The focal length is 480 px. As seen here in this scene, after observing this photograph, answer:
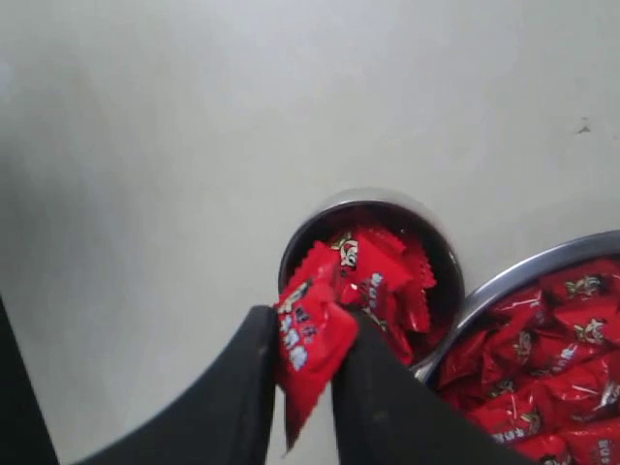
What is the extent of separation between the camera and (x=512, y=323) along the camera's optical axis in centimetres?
21.3

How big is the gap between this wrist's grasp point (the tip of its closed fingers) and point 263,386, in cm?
3.7

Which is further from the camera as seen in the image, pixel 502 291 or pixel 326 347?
pixel 502 291

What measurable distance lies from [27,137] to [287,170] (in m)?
0.156

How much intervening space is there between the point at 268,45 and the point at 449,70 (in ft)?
0.316

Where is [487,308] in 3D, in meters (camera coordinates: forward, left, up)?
(0.213, -0.080, -0.043)

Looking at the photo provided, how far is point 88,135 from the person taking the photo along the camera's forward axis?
10.86 inches

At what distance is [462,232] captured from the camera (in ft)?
0.808

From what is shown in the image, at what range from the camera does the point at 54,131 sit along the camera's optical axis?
10.98 inches

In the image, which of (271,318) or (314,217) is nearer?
(271,318)

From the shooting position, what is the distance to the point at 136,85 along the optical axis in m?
0.271

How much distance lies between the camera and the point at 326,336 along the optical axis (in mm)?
94

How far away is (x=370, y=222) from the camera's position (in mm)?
190

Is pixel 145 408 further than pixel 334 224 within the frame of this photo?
Yes

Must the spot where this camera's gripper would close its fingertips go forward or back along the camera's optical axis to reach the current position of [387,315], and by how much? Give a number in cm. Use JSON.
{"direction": "forward", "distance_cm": 5.1}

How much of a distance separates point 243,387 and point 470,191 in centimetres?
19.5

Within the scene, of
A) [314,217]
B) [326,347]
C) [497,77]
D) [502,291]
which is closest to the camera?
[326,347]

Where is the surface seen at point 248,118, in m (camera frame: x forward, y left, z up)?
(0.262, 0.033, 0.051)

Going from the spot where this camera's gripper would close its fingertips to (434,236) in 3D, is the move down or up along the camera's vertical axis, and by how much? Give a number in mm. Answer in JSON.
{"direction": "up", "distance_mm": 23}

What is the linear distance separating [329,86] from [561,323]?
16.1 centimetres

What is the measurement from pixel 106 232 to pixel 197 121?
8.3 cm

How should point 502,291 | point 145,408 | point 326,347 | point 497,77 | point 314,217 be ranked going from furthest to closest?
point 145,408, point 497,77, point 502,291, point 314,217, point 326,347

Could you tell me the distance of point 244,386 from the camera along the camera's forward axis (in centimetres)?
7.9

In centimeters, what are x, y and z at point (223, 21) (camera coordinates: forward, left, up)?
(26.2, 4.6, 10.4)

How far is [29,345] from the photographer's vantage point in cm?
28.5

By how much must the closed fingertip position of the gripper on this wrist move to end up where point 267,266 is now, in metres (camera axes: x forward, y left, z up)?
(0.142, 0.022, 0.002)

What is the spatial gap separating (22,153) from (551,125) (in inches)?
11.46
